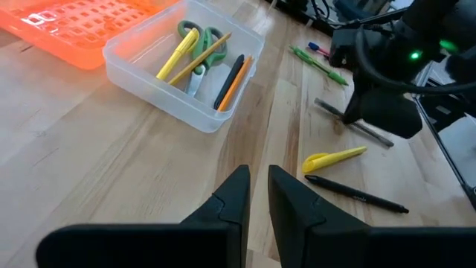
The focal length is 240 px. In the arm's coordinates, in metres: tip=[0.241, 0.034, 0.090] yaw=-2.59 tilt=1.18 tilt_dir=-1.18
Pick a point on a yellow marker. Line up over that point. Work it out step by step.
Yellow marker: at (187, 45)
Where the gripper would land: (203, 254)
Error right in the image ~ -0.058 m
Error up in the image ~ 0.234 m
Image right, in the arm's axes = (cos(yaw), sin(yaw)) = (cos(-2.59), sin(-2.59)) = (-0.852, -0.524)
Image up, in the arm's axes = (-sin(yaw), cos(yaw)) = (0.524, -0.852)
Move = error right * image right + error up * image up = -0.058 * (-0.852, -0.524) + 0.234 * (0.524, -0.852) = (0.172, -0.169) m
Goal = tip + move = (0.241, 0.034) + (0.172, -0.169) = (0.413, -0.135) m
Length of the move = sqrt(0.172**2 + (-0.169)**2) = 0.241 m
Lined up before moving (within 0.02 m)? 0.241 >= 0.02, so no
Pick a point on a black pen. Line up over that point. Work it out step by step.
Black pen: at (328, 184)
Where the gripper would land: (203, 254)
Error right in the image ~ 0.132 m
Error up in the image ~ 0.090 m
Image right, in the arm's axes = (cos(yaw), sin(yaw)) = (cos(-2.59), sin(-2.59)) = (-0.852, -0.524)
Image up, in the arm's axes = (-sin(yaw), cos(yaw)) = (0.524, -0.852)
Move = error right * image right + error up * image up = 0.132 * (-0.852, -0.524) + 0.090 * (0.524, -0.852) = (-0.065, -0.146) m
Goal = tip + move = (0.241, 0.034) + (-0.065, -0.146) = (0.176, -0.112) m
Length of the move = sqrt((-0.065)**2 + (-0.146)**2) = 0.160 m
Lined up before moving (within 0.02 m)? 0.160 >= 0.02, so no
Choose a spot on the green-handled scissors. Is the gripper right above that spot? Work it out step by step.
Green-handled scissors: at (210, 32)
Where the gripper would land: (203, 254)
Error right in the image ~ -0.034 m (as if seen from straight overhead; perspective puts the point's pixel right of the landing spot)
Error up in the image ~ 0.303 m
Image right, in the arm's axes = (cos(yaw), sin(yaw)) = (cos(-2.59), sin(-2.59)) = (-0.852, -0.524)
Image up, in the arm's axes = (-sin(yaw), cos(yaw)) = (0.524, -0.852)
Move = error right * image right + error up * image up = -0.034 * (-0.852, -0.524) + 0.303 * (0.524, -0.852) = (0.188, -0.240) m
Goal = tip + move = (0.241, 0.034) + (0.188, -0.240) = (0.429, -0.206) m
Length of the move = sqrt(0.188**2 + (-0.240)**2) = 0.305 m
Lined up (within 0.02 m)? 0.305 >= 0.02, so no
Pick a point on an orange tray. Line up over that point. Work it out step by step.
Orange tray: at (68, 26)
Where the gripper would land: (203, 254)
Error right in the image ~ -0.185 m
Error up in the image ~ 0.208 m
Image right, in the arm's axes = (cos(yaw), sin(yaw)) = (cos(-2.59), sin(-2.59)) = (-0.852, -0.524)
Image up, in the arm's axes = (-sin(yaw), cos(yaw)) = (0.524, -0.852)
Move = error right * image right + error up * image up = -0.185 * (-0.852, -0.524) + 0.208 * (0.524, -0.852) = (0.267, -0.080) m
Goal = tip + move = (0.241, 0.034) + (0.267, -0.080) = (0.508, -0.046) m
Length of the move = sqrt(0.267**2 + (-0.080)**2) = 0.279 m
Lined up before moving (within 0.02 m)? 0.279 >= 0.02, so no
